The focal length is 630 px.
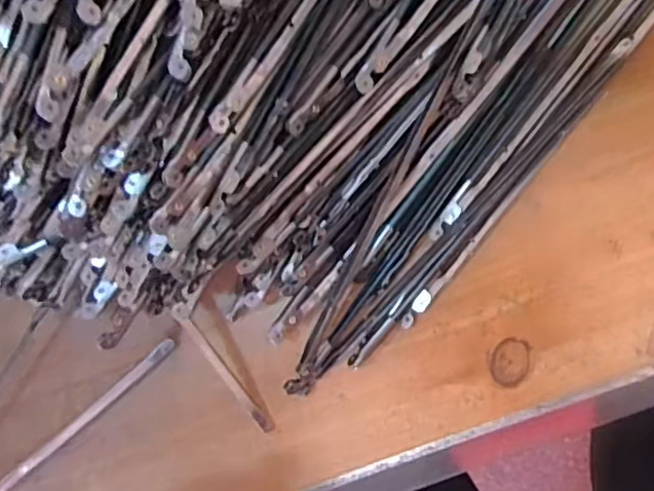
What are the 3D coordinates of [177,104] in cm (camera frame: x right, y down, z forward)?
(-5.0, -4.8, 22.4)

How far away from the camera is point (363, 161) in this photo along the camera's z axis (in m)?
0.24

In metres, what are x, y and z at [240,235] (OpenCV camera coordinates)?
(-0.031, -0.003, 0.238)

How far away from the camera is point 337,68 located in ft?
0.76

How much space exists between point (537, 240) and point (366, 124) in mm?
84

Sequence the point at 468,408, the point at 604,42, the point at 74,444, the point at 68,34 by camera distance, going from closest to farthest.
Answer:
the point at 68,34
the point at 604,42
the point at 468,408
the point at 74,444

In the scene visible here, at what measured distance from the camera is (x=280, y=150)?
23.4 cm

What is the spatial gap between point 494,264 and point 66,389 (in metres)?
0.21

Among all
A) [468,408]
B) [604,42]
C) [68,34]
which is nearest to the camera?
[68,34]

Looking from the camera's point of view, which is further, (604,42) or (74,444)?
(74,444)

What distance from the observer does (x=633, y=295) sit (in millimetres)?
244

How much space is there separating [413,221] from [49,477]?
0.21 metres

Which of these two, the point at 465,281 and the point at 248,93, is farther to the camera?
the point at 465,281

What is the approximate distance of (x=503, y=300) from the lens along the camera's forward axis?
256mm

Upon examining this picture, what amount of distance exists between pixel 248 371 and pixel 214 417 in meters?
0.03

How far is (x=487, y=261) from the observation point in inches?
10.05

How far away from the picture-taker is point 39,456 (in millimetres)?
300

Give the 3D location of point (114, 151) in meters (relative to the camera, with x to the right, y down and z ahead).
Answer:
(-0.069, -0.031, 0.219)

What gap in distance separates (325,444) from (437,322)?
76mm

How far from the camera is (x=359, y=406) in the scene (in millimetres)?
273

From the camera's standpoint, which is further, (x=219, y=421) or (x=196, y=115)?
(x=219, y=421)

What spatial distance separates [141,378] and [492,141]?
0.606ft

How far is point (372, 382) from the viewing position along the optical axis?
269 millimetres
